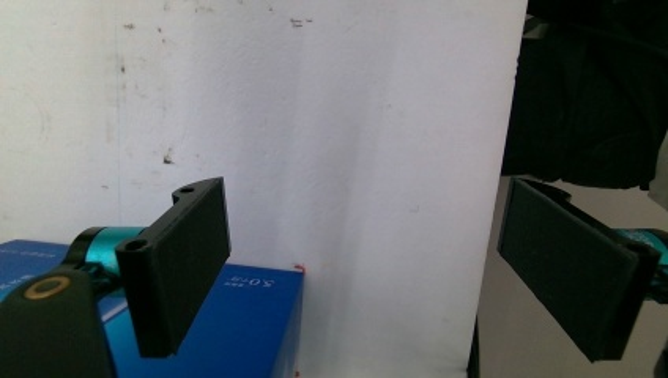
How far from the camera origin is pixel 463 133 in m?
0.250

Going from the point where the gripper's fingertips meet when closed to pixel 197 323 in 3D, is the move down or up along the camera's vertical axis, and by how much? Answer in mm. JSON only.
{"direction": "down", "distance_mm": 70}

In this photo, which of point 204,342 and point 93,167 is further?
point 93,167

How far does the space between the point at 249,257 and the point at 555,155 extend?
1.065 feet

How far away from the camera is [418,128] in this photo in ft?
0.824

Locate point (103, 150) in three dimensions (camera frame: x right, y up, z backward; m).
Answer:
(-0.181, 0.030, -0.265)

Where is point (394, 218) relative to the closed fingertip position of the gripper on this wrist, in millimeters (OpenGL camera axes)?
(37, -15, -148)

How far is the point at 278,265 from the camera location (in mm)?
271

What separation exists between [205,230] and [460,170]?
0.686 ft

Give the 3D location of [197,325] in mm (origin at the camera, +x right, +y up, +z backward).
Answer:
(-77, -77, -193)

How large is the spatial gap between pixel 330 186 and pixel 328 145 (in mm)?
31

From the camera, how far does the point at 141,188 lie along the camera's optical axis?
0.880ft

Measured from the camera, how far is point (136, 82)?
25.6 cm

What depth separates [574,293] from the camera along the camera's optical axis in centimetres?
7.8

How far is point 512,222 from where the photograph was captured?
0.103 meters

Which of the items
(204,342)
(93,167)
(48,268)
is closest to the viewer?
(204,342)

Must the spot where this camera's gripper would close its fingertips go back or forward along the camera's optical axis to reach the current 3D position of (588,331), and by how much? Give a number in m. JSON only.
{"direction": "back", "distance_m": 0.040}

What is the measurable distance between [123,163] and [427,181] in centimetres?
23.5

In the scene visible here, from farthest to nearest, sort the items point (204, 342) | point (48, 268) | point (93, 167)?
point (93, 167), point (48, 268), point (204, 342)

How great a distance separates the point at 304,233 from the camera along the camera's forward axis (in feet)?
0.875

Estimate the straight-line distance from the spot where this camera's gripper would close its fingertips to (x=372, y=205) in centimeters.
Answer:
14.9

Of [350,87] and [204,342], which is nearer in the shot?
[204,342]

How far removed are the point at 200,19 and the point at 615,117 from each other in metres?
0.381

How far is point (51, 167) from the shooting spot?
270 millimetres

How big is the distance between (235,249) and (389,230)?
122mm

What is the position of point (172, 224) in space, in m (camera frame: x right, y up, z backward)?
(-0.036, -0.008, -0.076)
